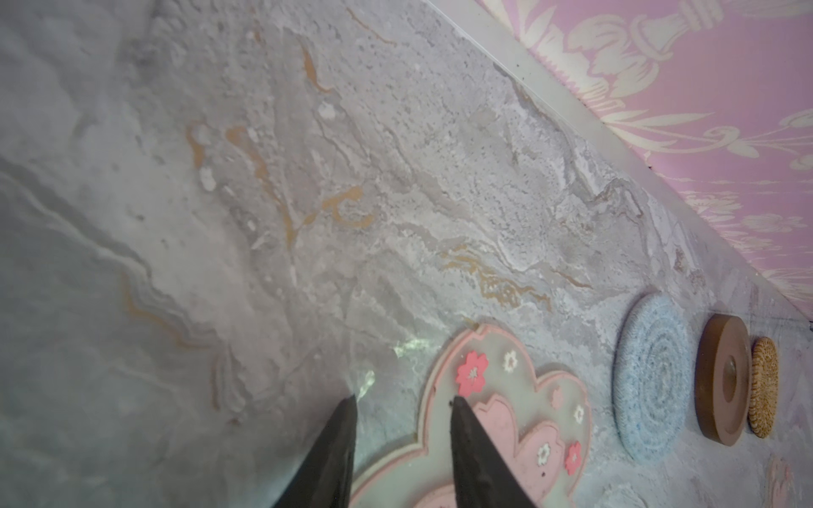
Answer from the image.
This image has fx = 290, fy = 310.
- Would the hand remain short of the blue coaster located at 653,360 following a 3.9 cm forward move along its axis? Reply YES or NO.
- YES
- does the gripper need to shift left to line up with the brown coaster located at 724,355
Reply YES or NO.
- NO
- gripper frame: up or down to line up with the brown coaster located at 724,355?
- down
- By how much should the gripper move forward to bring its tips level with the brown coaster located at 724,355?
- 12.5 cm
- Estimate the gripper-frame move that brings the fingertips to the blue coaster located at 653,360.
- 17.4 cm to the right / 6.4 cm down / 7.9 cm forward
